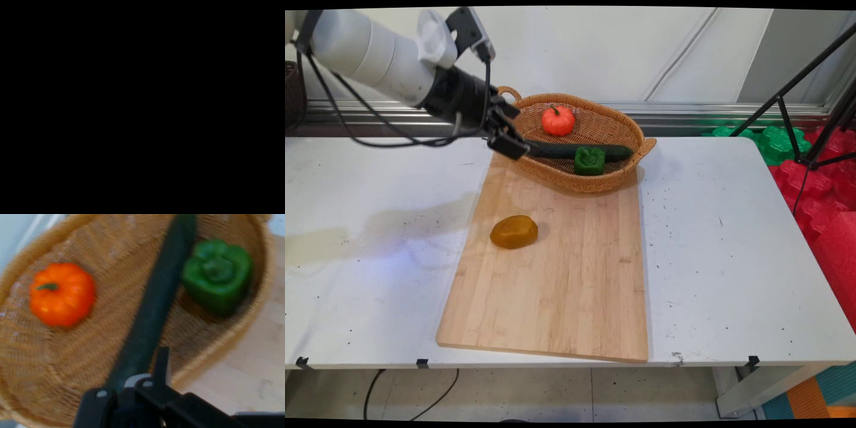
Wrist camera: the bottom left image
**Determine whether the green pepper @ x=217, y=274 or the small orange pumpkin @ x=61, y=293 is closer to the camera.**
the green pepper

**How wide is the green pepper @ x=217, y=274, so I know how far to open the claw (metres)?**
0.07 metres

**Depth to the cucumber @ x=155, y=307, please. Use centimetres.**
40 centimetres

